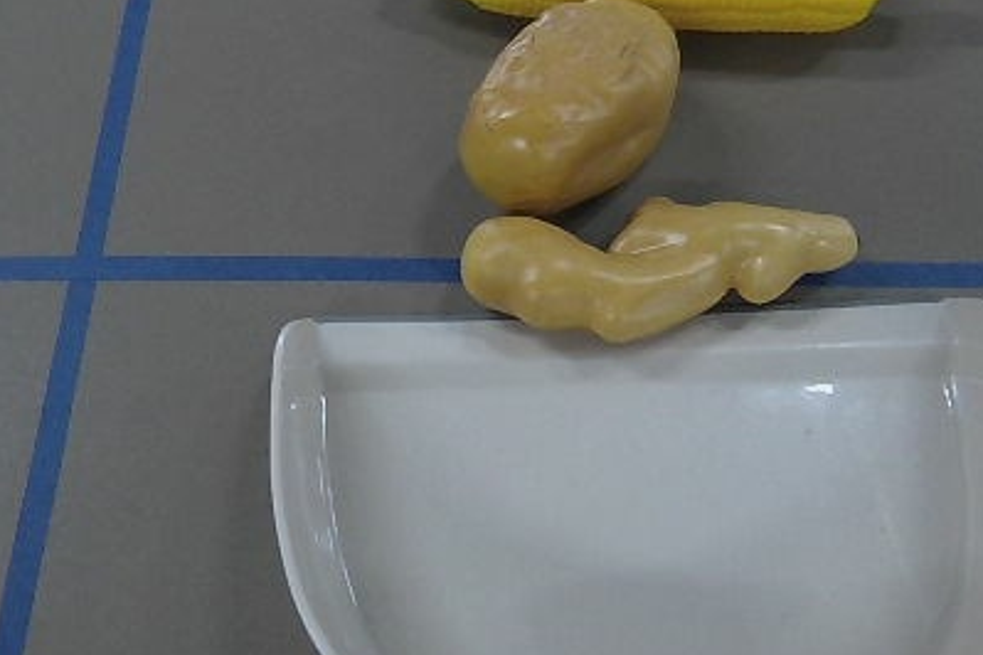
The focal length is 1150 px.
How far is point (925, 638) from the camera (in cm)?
34.0
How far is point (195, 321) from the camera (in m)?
0.402
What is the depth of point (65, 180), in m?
0.433
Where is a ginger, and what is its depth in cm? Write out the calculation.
Location: (678, 254)
Edge pixels: (469, 291), (855, 241)
Size in the image = √((855 - 469)² + (291 - 241)²) = 389 px
Real size ≈ 13.2 cm
Depth = focal length · real size / size in the image = 1150 · 13.2 / 389 = 39.0 cm
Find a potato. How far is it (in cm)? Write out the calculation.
Location: (570, 112)
Edge pixels: (484, 193), (660, 18)
Size in the image = √((660 - 484)² + (193 - 18)²) = 248 px
Real size ≈ 8.9 cm
Depth = focal length · real size / size in the image = 1150 · 8.9 / 248 = 41.3 cm
